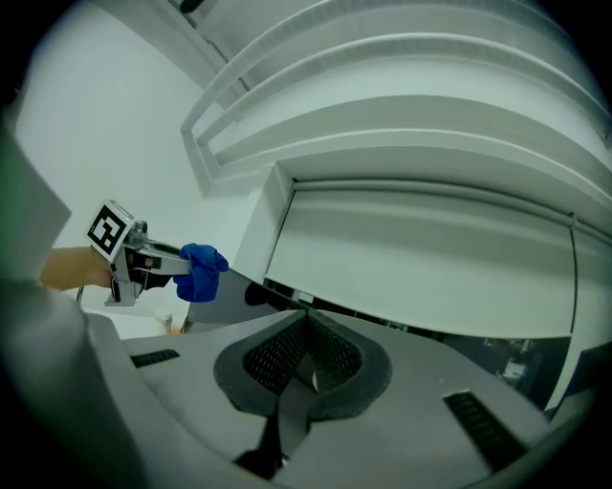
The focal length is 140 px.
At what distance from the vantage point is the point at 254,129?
840 millimetres

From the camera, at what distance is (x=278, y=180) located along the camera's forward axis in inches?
31.83

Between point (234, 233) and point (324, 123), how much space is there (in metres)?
0.745

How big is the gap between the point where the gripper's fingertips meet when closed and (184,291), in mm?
243

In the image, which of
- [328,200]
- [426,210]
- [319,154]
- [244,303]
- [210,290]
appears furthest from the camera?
[328,200]

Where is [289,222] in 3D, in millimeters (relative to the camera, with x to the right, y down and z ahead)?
(-107, -121, 847)

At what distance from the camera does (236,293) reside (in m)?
0.324

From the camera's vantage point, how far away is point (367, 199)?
66.4 cm

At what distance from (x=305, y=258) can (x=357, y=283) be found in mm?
276

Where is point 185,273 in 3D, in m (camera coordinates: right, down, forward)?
(-0.198, 0.051, 0.191)

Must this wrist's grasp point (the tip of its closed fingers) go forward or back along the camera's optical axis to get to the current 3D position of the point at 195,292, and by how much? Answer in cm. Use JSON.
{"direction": "forward", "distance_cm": 9.4}

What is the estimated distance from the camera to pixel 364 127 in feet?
1.845

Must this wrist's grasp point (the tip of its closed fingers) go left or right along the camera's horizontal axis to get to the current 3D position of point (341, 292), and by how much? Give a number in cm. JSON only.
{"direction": "right", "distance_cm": 15.3}

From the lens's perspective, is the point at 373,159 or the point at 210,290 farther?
the point at 373,159

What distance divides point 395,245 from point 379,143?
422 mm

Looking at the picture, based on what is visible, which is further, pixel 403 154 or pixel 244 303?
pixel 403 154

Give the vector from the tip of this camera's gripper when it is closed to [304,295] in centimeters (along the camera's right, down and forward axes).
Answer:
(-0.6, 19.8, 55.2)

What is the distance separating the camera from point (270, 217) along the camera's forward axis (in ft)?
2.624

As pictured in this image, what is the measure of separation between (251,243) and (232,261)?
0.134 m

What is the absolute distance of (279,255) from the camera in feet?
2.628

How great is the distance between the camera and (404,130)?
0.454m

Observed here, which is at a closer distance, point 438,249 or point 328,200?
point 438,249

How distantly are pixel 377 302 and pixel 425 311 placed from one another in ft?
0.612

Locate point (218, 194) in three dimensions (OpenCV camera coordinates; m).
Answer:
(-0.730, -0.396, 1.052)

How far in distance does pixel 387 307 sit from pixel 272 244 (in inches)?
26.14

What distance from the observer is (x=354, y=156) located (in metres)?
0.571

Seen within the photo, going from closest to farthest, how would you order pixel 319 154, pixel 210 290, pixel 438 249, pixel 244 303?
pixel 210 290 → pixel 244 303 → pixel 438 249 → pixel 319 154
